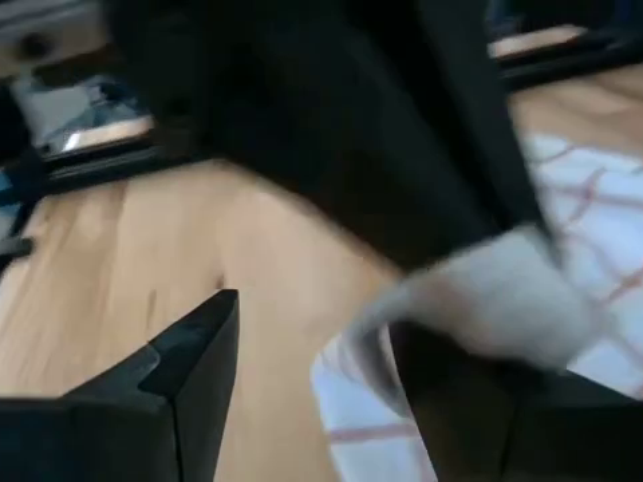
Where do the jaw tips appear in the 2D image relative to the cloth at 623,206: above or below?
Below
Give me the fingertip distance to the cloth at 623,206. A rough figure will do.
Approximately 32 centimetres
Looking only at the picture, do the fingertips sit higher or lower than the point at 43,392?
Higher
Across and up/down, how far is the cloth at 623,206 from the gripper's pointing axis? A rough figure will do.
24 centimetres right / 3 centimetres down
